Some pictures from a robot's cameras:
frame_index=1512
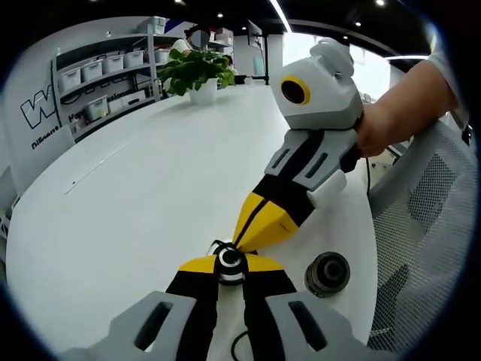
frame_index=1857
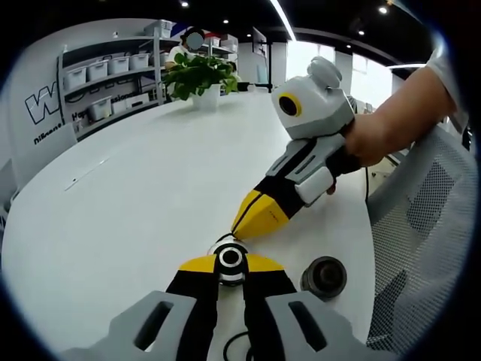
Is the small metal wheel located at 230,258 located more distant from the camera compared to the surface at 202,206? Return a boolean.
false
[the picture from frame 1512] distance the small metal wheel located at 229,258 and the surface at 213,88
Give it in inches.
29.4 in
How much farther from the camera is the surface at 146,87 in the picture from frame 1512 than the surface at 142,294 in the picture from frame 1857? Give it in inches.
77.1 in
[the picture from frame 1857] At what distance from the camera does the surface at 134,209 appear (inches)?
7.6 in
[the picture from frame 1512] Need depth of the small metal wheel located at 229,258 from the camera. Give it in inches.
4.8 in
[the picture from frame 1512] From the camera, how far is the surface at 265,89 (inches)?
45.6 in
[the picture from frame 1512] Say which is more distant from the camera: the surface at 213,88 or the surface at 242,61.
the surface at 242,61
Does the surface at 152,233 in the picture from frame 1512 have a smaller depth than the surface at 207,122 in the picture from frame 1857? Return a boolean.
true
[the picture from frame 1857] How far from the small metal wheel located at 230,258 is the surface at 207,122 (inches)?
18.9 in
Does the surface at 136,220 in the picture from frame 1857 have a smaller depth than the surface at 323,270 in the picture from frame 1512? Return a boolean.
false
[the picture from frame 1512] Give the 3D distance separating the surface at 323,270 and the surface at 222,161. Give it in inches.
8.9 in
